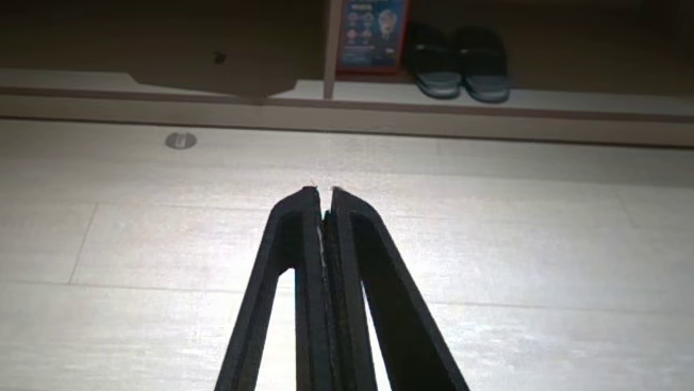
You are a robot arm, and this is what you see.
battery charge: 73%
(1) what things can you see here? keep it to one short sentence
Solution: a black gripper, a pale floor, a pair of dark slippers, a red-edged box or packet with blue on it, and a small round metal piece set in the floor.
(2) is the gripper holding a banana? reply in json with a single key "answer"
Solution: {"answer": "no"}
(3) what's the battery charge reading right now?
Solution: it's at 73%
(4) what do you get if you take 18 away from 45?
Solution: 45 minus 18 is 27.
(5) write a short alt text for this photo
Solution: a black gripper pointing over a light floor toward a low shelf space with dark slippers in it.
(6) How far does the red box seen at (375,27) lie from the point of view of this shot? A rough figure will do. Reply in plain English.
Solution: The range from the camera to the red box seen at (375,27) is 1.4 meters.
